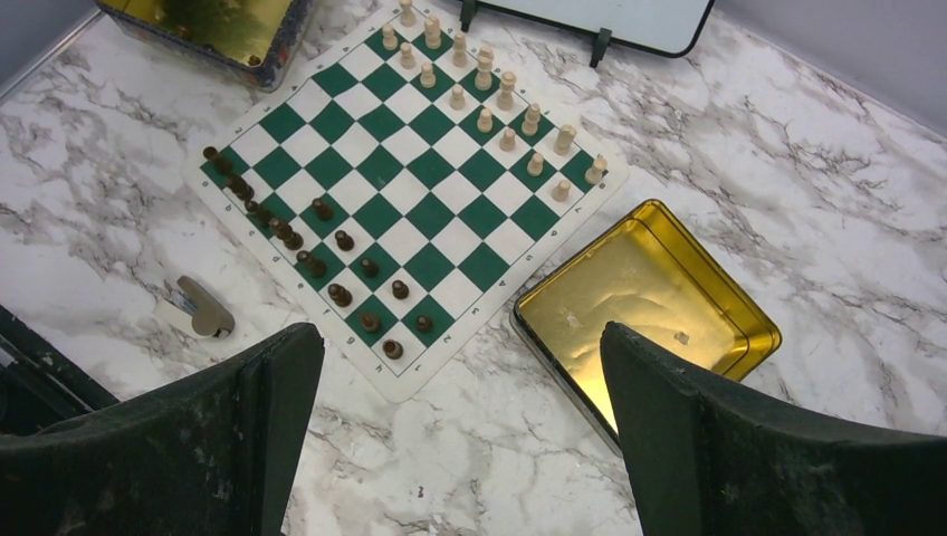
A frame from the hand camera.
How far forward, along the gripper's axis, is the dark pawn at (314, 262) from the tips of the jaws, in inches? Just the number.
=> 8.5
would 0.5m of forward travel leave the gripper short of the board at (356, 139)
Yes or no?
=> No
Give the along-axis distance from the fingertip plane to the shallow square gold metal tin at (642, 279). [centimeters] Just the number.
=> 21.5
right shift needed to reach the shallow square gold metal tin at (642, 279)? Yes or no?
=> Yes
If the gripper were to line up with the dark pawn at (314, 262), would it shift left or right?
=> left
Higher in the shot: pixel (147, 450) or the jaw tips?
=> The jaw tips
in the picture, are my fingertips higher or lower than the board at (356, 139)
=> Lower
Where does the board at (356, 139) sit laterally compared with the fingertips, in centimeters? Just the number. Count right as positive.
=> -11.8
